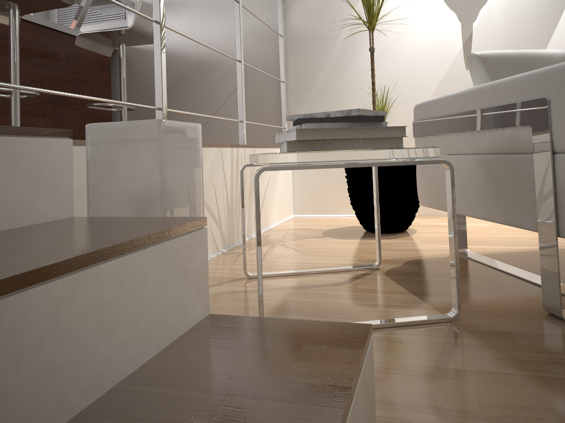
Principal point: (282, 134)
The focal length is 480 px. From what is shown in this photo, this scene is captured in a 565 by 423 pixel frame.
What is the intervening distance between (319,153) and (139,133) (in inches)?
15.3

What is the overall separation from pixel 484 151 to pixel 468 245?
74 cm

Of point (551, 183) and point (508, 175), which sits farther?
point (508, 175)

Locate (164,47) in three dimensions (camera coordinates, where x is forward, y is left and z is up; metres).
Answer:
(1.67, 0.41, 0.30)

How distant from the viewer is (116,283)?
1.75 ft

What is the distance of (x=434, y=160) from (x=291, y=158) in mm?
335

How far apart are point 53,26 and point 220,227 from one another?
175 cm

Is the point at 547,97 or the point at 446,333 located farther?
the point at 547,97

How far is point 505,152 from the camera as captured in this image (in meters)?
1.27

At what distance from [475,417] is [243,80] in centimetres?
187

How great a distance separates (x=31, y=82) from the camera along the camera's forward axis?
272cm

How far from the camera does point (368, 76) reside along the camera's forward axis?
298cm

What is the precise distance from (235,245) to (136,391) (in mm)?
1639

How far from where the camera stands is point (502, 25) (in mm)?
2770

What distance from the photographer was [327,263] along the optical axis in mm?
1730

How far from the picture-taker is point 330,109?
3042 millimetres

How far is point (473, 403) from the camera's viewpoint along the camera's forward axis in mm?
744

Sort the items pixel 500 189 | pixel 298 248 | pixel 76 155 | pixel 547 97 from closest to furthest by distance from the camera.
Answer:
pixel 547 97 < pixel 76 155 < pixel 500 189 < pixel 298 248

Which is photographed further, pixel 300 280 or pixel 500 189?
pixel 300 280

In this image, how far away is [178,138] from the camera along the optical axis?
1056 mm

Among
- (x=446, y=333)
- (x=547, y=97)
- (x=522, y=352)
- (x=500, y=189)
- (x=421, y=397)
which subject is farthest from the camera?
(x=500, y=189)

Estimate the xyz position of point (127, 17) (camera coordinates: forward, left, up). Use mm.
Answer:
(3487, 1117, 846)

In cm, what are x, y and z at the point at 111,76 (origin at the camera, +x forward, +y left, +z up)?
(351, 124, 42)
